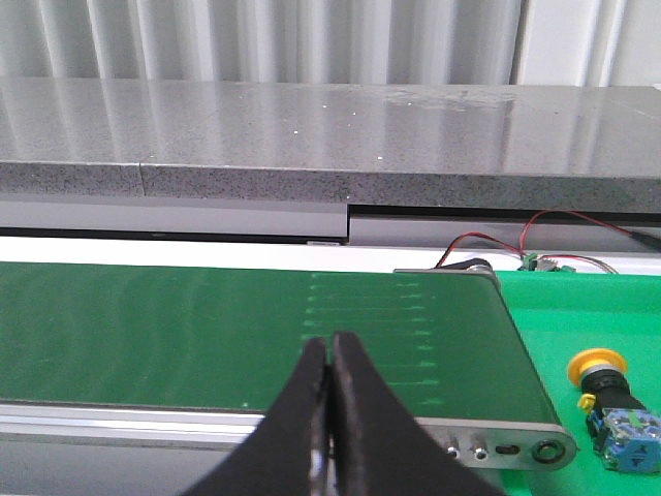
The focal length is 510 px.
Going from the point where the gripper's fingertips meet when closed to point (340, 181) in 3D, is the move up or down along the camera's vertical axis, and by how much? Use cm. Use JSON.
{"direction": "up", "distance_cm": 9.0}

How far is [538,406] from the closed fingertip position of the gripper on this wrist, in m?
0.192

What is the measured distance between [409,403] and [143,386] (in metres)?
0.144

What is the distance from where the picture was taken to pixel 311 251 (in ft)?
1.859

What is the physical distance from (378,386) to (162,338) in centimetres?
25.5

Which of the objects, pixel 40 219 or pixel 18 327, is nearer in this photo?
pixel 18 327

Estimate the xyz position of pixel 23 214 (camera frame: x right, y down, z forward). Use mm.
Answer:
(-349, -25, 589)

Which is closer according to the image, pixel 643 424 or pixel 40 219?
pixel 643 424

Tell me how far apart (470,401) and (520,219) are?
34.0cm

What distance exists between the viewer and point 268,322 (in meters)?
0.332

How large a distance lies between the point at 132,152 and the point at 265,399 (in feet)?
1.343

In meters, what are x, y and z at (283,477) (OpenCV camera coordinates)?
(-0.005, 0.030, 0.064)

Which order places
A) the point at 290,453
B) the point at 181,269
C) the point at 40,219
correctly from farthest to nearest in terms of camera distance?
the point at 40,219 > the point at 181,269 > the point at 290,453

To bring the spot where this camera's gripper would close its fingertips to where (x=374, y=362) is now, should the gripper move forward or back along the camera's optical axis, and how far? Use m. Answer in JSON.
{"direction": "forward", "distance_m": 0.182}

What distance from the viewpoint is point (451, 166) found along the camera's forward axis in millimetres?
542

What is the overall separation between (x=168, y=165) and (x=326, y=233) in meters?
0.188

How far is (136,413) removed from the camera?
26.5 cm

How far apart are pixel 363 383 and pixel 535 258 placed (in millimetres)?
485

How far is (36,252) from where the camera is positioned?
56.4 cm

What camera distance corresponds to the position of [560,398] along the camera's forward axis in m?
0.369

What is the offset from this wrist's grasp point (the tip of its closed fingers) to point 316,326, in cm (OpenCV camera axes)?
(-1.0, 2.6, 21.2)

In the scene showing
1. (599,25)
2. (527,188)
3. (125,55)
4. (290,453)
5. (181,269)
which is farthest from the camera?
(125,55)

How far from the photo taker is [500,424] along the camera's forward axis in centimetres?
25.4

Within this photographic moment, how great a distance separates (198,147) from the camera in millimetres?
604

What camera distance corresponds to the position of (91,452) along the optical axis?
0.275 m

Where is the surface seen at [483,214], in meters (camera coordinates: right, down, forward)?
(0.174, -0.024, 0.567)

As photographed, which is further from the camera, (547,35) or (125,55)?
(125,55)
